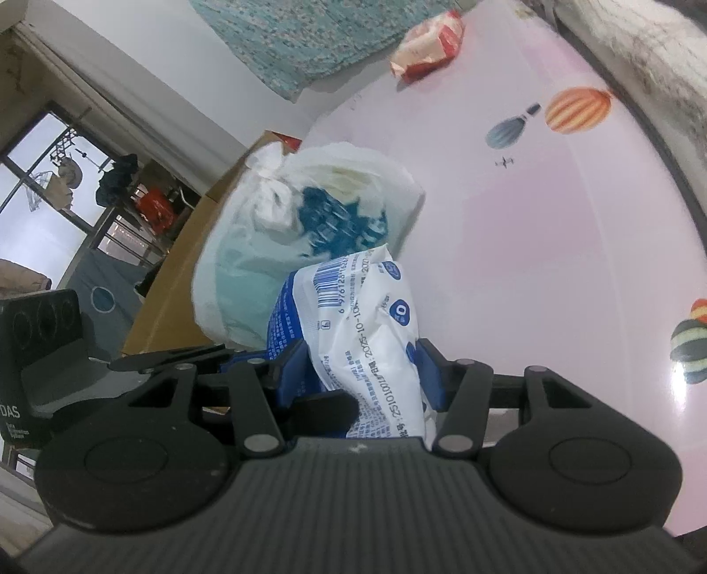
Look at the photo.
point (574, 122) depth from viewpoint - 21 centimetres
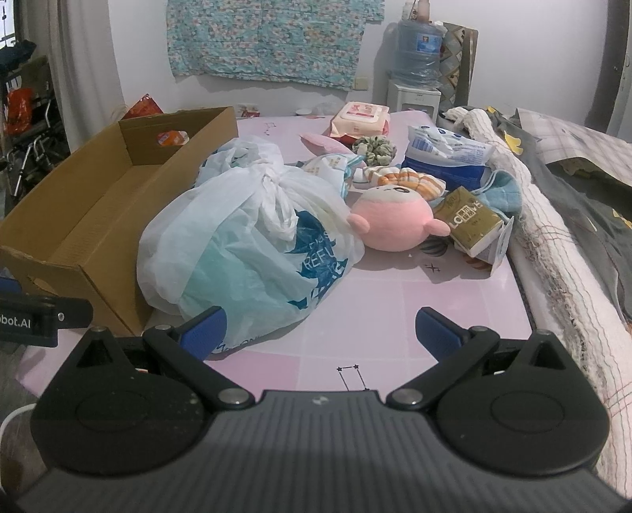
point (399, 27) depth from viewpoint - 137 centimetres
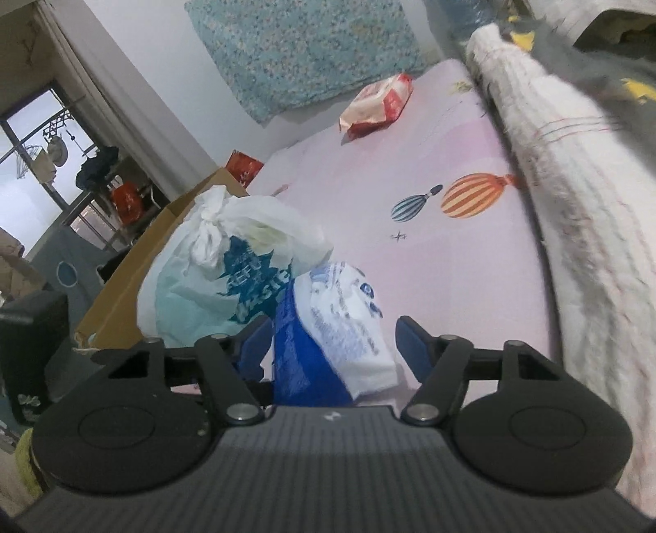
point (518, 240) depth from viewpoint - 21 centimetres
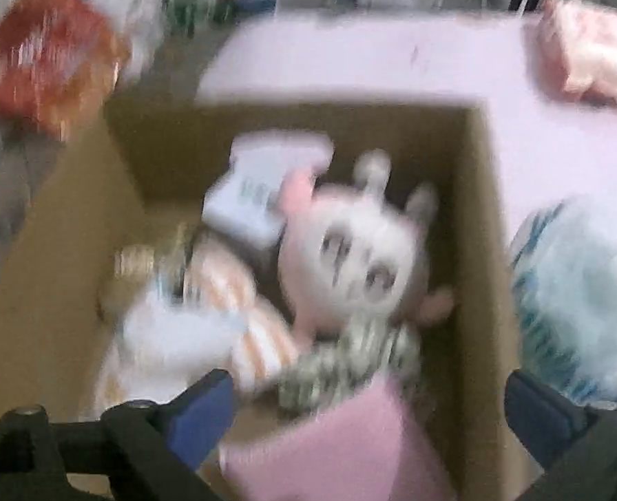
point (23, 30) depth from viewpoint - 122 centimetres
